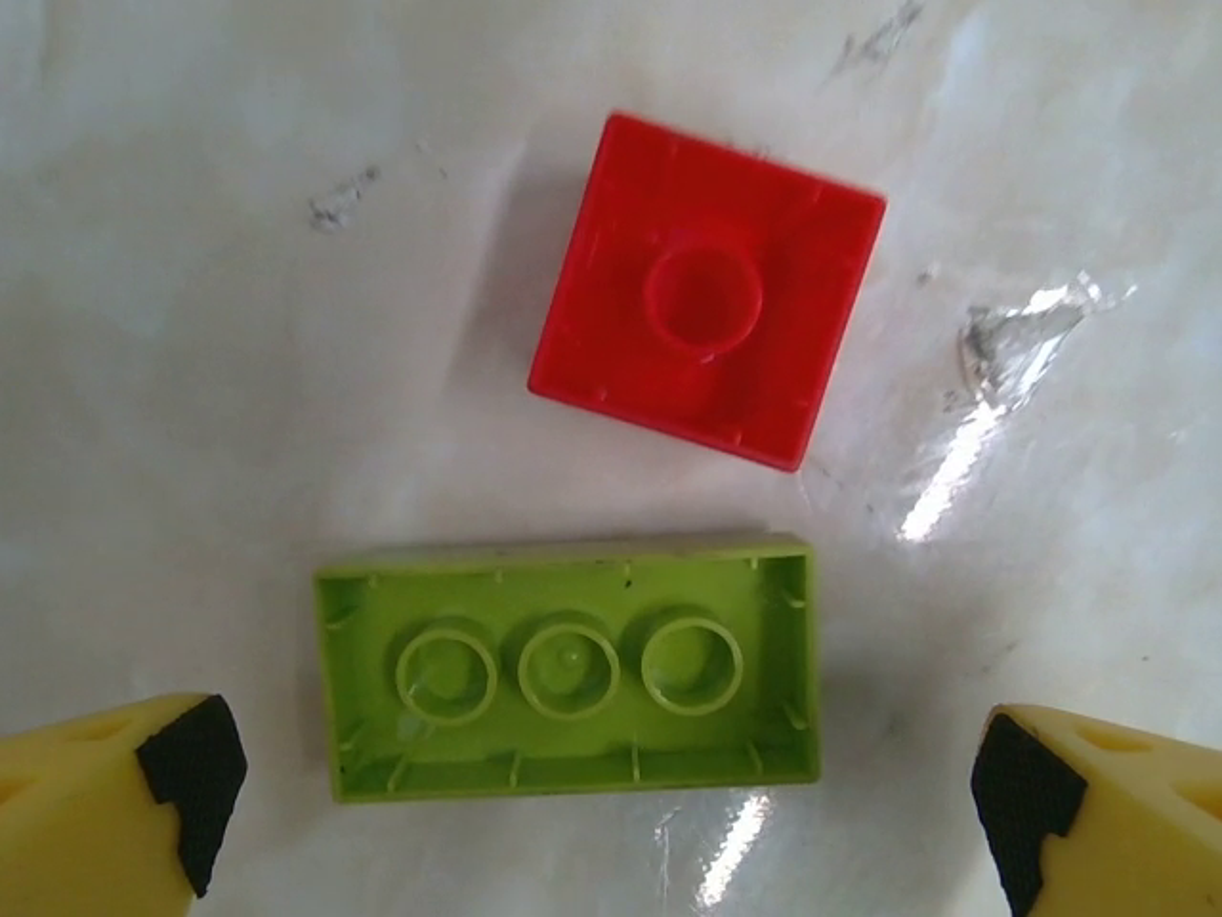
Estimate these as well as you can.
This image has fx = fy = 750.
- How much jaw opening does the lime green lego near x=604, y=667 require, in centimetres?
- Approx. 3.3 centimetres.
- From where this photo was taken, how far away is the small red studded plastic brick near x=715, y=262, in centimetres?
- Approx. 8.4 centimetres.
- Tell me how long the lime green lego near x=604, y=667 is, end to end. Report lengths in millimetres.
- Approx. 65 millimetres.
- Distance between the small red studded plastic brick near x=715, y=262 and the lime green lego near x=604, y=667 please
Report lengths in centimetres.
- Approx. 5.5 centimetres.
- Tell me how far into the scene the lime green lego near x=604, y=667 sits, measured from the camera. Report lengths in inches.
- Approx. 4.1 inches.
